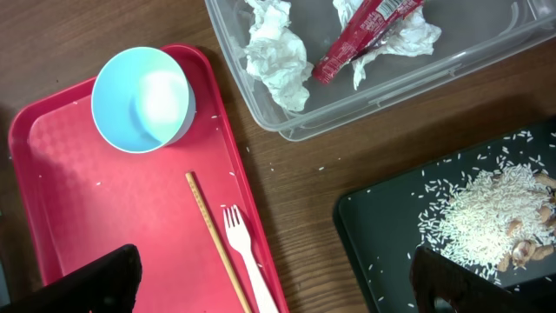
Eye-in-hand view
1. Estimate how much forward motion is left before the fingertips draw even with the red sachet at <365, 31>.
247 mm.
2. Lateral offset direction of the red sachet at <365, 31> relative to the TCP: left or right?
Easy: right.
